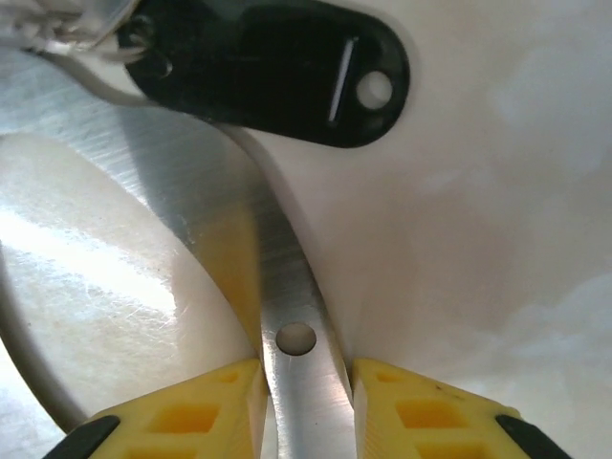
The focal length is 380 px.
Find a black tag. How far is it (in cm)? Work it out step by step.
Location: (273, 66)
Edge pixels: (119, 32), (407, 90)
Size in pixels = sqrt((407 - 119)^2 + (90 - 32)^2) = 294 px
Real size: about 4.9 cm
Depth = focal length * real size / size in pixels = 380 * 4.9 / 294 = 6.3 cm
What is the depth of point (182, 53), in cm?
6.2
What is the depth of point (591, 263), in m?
0.085
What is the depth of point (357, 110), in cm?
6.8
